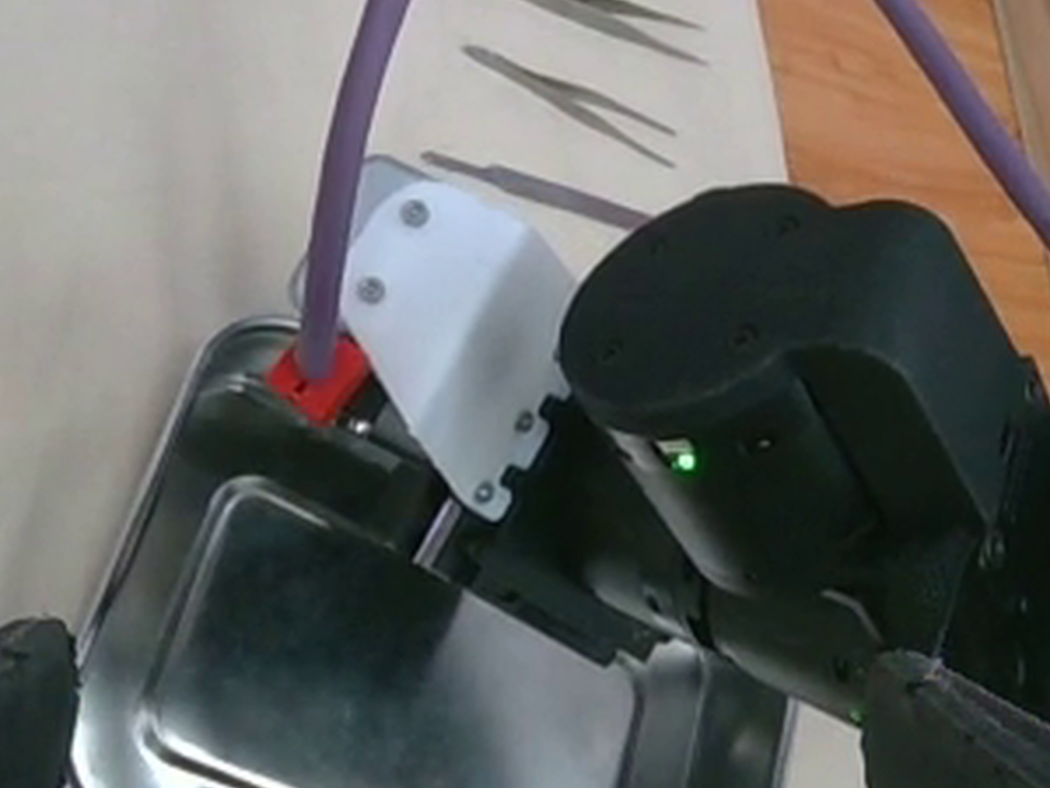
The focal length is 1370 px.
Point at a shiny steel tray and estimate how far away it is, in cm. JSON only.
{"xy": [320, 726], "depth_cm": 42.3}
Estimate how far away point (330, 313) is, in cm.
29.9
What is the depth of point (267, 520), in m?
0.429
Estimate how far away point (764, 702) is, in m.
0.467
